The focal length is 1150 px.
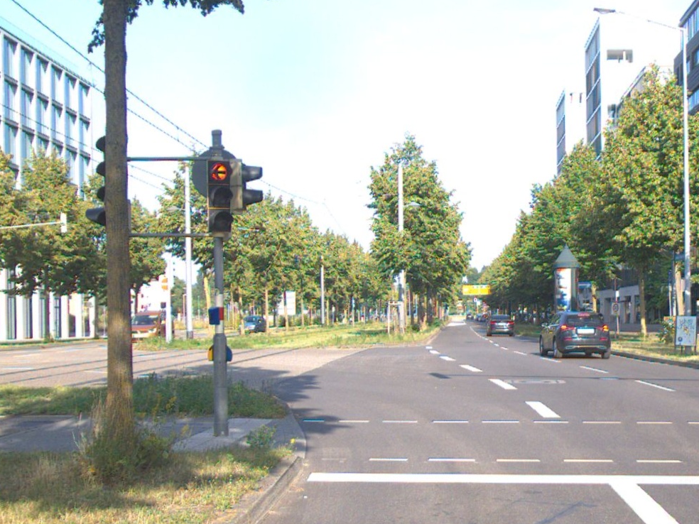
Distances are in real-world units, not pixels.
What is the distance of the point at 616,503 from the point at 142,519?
12.0 ft

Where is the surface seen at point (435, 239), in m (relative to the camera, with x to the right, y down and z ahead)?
(4.88, -1.24, 65.36)

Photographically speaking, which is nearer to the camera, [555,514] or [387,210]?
[555,514]

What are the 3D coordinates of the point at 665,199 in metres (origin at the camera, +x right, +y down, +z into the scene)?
(12.34, -2.37, 43.99)

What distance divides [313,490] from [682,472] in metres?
3.55

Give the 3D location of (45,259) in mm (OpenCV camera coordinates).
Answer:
(-19100, -109, 75671)

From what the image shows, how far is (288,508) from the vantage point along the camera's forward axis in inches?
351

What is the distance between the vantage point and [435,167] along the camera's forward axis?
215 feet

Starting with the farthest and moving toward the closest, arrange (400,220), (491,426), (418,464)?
(400,220) → (491,426) → (418,464)

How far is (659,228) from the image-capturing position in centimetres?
4304

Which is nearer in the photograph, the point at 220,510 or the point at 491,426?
the point at 220,510

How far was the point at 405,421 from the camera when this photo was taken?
1577 cm

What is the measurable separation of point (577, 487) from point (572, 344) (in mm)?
25633

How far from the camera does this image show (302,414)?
17.0 meters

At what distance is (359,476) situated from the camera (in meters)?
10.6

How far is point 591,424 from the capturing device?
598 inches

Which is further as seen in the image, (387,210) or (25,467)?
(387,210)

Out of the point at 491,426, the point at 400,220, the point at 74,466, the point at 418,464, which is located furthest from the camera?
the point at 400,220

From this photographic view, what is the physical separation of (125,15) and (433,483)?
4667 mm

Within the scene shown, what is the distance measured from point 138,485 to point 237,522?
6.52 ft

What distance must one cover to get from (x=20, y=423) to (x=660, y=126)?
3371 cm

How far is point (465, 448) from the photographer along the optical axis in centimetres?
1272

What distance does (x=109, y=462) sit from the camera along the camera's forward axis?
949 centimetres
